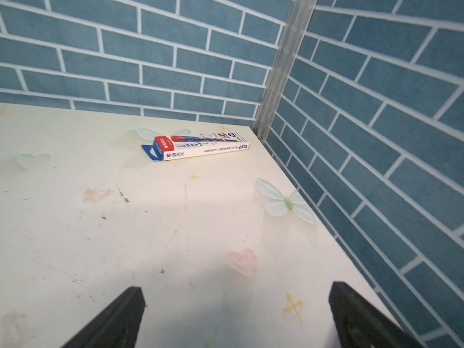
left or right to line up w/ the white-and-blue carton located at (195, 145)?
left
i need the depth for the white-and-blue carton located at (195, 145)
approx. 352 millimetres
